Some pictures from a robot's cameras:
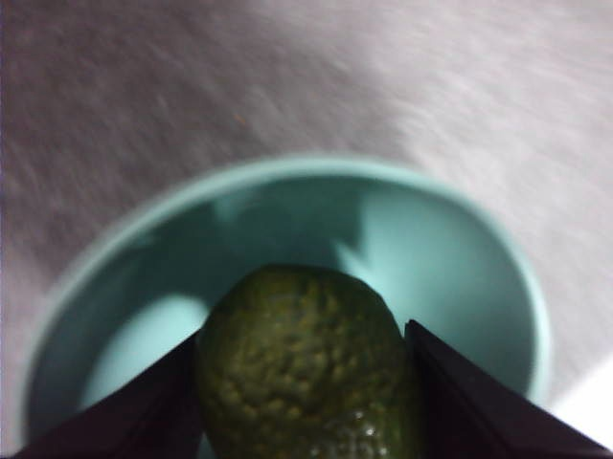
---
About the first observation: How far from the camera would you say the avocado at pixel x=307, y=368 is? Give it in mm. 85
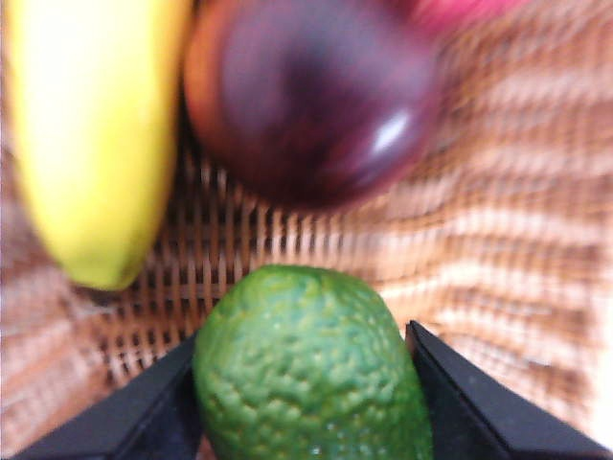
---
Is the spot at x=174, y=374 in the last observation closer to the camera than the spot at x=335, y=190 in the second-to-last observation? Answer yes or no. yes
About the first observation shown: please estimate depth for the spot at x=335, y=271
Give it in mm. 110
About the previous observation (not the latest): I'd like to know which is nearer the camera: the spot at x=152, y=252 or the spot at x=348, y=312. spot at x=348, y=312
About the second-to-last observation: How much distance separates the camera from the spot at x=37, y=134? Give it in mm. 127
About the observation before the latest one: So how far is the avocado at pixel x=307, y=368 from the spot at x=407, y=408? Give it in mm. 22
